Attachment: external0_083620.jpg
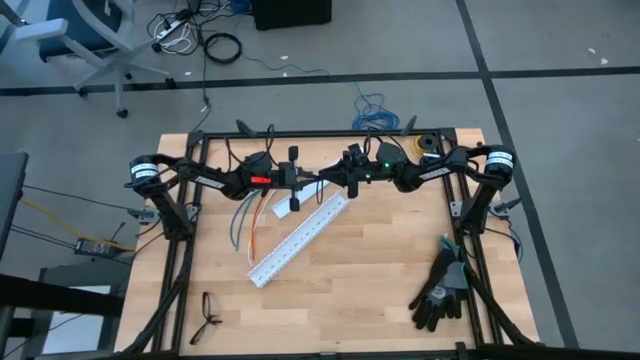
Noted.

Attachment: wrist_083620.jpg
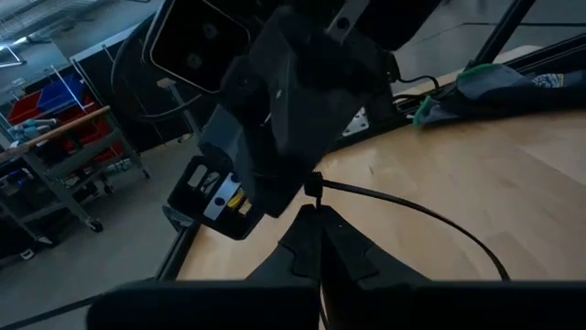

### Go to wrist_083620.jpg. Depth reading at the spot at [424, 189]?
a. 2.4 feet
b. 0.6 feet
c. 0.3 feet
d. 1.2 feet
d

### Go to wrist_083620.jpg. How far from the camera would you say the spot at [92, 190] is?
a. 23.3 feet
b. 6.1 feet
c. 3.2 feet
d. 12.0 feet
d

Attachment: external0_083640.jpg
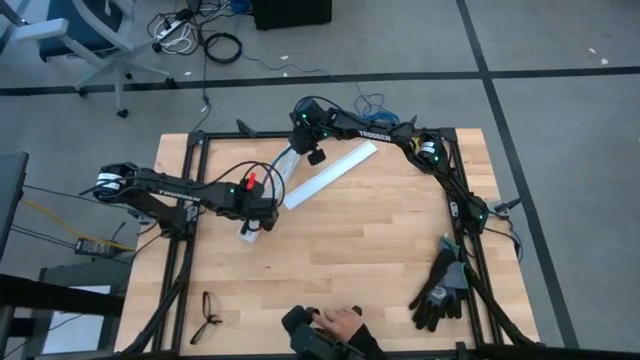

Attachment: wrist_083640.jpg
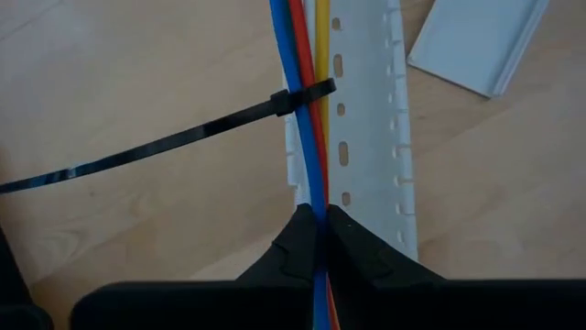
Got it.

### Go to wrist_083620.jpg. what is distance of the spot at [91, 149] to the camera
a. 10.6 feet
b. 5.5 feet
a

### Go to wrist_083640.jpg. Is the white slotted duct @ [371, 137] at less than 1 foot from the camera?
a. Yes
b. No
a

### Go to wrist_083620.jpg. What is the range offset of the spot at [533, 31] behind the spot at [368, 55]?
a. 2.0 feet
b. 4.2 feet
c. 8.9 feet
c

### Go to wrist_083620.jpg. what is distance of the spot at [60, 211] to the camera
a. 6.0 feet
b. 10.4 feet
b

